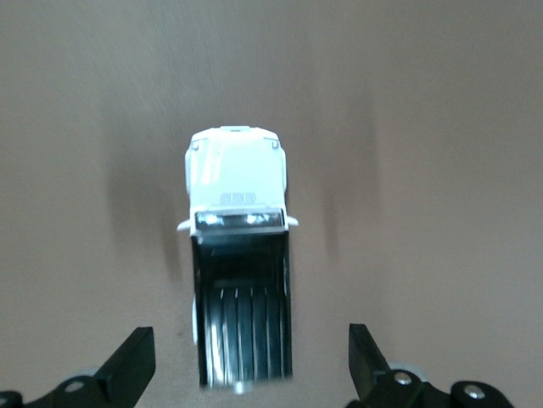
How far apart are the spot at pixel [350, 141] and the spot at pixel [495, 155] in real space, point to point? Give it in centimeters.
9.8
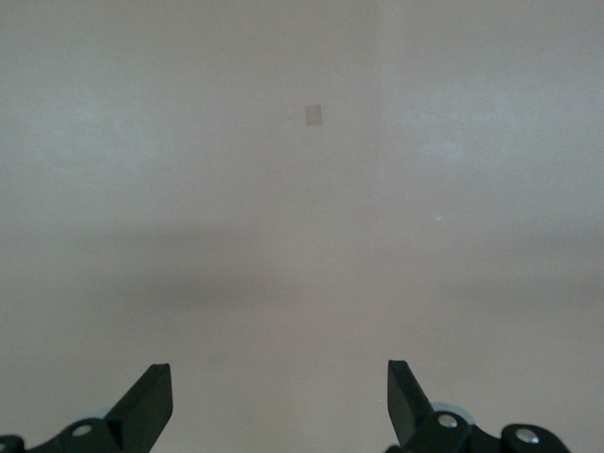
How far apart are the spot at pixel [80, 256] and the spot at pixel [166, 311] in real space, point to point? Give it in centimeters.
16.4
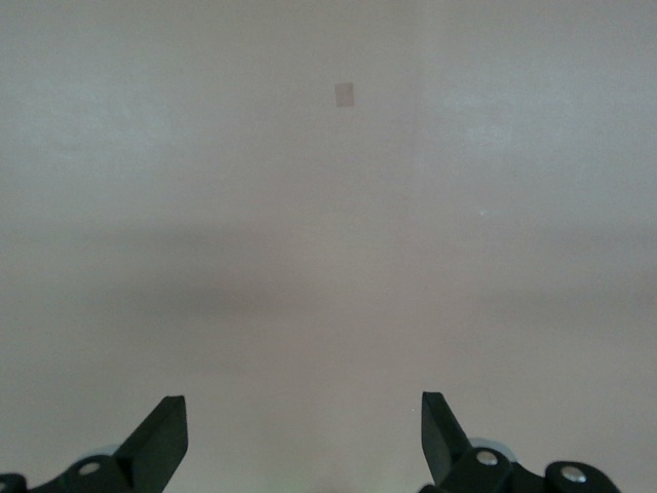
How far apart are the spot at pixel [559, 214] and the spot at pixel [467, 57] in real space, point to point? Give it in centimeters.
24.5
